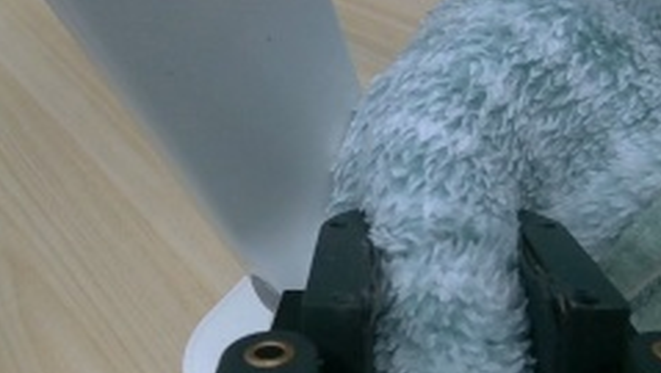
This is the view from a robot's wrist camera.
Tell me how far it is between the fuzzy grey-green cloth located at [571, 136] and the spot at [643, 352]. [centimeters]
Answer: Close to 3.8 centimeters.
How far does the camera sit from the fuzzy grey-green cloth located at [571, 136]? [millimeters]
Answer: I'd say 91 millimeters.
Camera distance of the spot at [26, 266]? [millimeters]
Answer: Approximately 194 millimeters.
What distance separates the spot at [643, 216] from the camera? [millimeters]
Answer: Its depth is about 89 millimeters.
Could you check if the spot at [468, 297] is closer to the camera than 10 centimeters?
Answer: yes
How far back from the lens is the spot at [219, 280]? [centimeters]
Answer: It's about 17.3 centimeters away.
